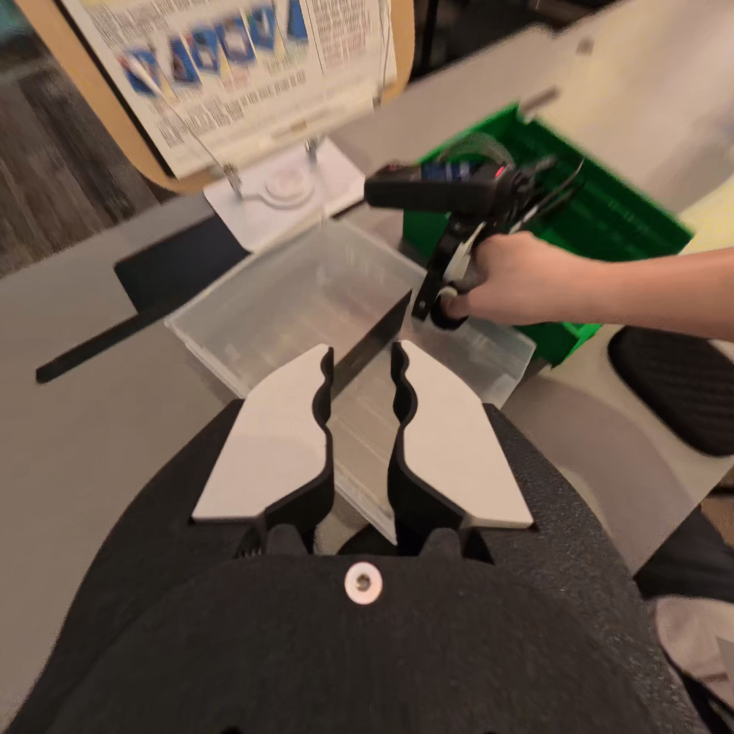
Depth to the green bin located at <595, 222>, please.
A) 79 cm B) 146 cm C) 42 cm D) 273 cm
C
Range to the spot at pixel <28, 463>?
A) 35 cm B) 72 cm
A
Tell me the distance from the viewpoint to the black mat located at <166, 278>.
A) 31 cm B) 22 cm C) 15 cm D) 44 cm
D
